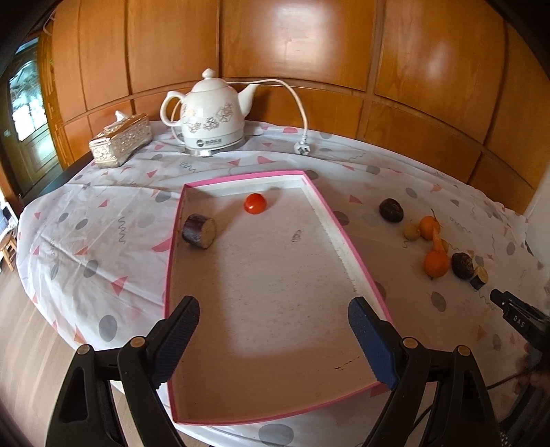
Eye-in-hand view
<question>Estimate the true distance between the surface at [269, 133] and the surface at [201, 341]. Give it in mm. A rough figure will do.</question>
<answer>approx. 481 millimeters</answer>
<question>depth check: the surface at [382, 181] vs the surface at [301, 344], which is farther</question>
<answer>the surface at [382, 181]</answer>
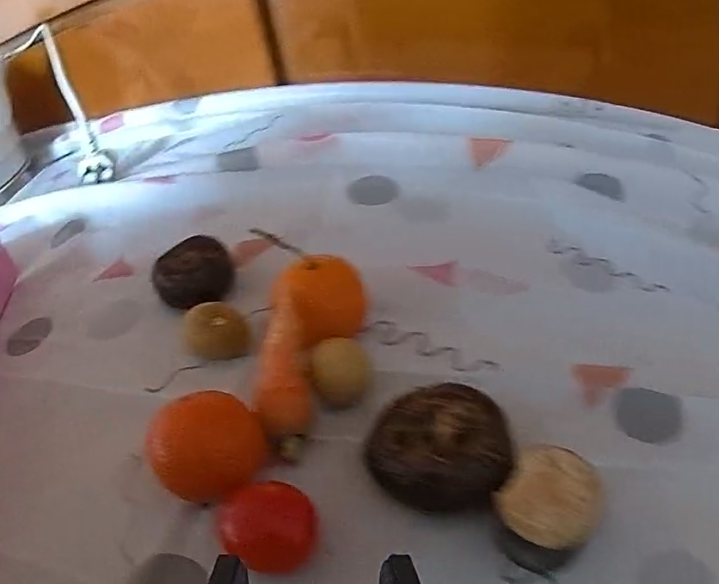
<question>Estimate the true distance between the surface at [519, 323] and the surface at [218, 328]. Give it in mm. A rough figure will do.</question>
<answer>approx. 128 millimeters</answer>
<question>depth check: the surface at [332, 352] vs the surface at [519, 323], which is farther</question>
<answer>the surface at [519, 323]</answer>
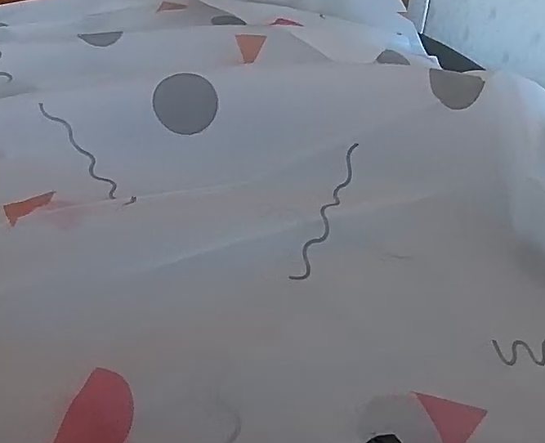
<question>Estimate the true distance between the surface at [355, 427] and the surface at [216, 3]. Give it in mm. A rough figure will do.</question>
<answer>approx. 351 millimeters</answer>
<question>depth check: the surface at [141, 96] vs the surface at [243, 49], which is farther</question>
<answer>the surface at [243, 49]</answer>
